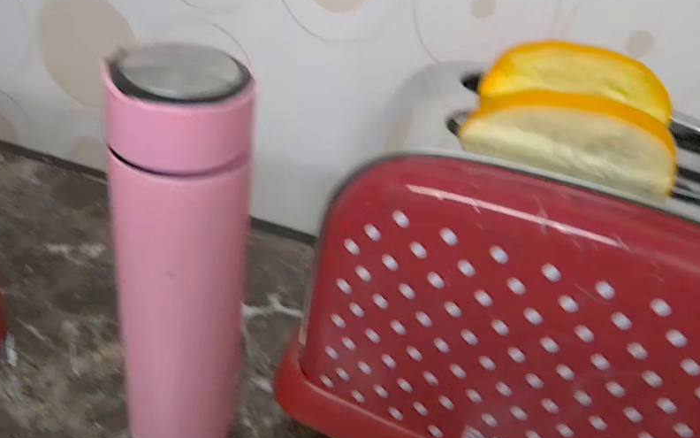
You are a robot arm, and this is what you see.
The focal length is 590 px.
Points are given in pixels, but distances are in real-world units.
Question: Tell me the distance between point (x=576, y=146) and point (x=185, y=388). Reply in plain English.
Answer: As the crow flies, point (x=576, y=146) to point (x=185, y=388) is 22.5 centimetres.

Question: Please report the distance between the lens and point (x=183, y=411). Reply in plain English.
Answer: In this image, the depth of point (x=183, y=411) is roughly 32.0 centimetres.

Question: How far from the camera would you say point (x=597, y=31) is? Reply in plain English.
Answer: The camera sees point (x=597, y=31) at a depth of 43.7 centimetres.

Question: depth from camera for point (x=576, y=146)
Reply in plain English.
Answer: Measured from the camera, point (x=576, y=146) is 28.1 centimetres away.

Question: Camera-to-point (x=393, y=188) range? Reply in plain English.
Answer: The range from the camera to point (x=393, y=188) is 28.7 centimetres.

